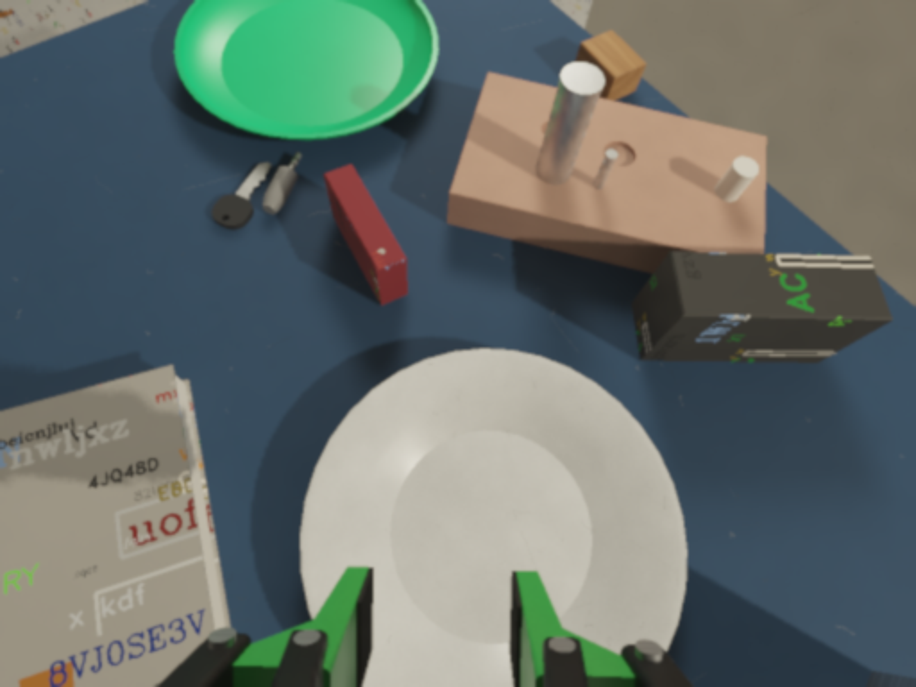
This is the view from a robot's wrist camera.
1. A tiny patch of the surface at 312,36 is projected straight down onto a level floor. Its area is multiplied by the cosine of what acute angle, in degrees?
0 deg
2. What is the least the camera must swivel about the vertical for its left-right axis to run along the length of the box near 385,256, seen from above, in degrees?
62 deg
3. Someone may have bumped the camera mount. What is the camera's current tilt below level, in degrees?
66 deg
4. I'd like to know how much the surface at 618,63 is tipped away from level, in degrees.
1 deg
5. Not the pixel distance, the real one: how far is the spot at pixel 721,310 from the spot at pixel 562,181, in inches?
3.9 in
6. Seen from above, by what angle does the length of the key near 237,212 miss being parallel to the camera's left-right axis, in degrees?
66 deg
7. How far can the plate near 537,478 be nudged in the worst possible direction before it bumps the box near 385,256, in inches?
1.6 in
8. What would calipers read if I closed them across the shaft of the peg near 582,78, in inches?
0.7 in
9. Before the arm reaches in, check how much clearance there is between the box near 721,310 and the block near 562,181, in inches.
0.3 in
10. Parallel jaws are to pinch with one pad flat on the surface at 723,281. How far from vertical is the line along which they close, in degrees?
0 deg
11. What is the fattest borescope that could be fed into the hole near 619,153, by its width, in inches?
0.7 in
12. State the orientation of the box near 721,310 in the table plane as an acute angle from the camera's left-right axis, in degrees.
1 deg
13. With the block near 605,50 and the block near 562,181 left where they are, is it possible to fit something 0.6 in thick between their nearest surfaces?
Yes
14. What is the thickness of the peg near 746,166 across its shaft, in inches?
0.5 in
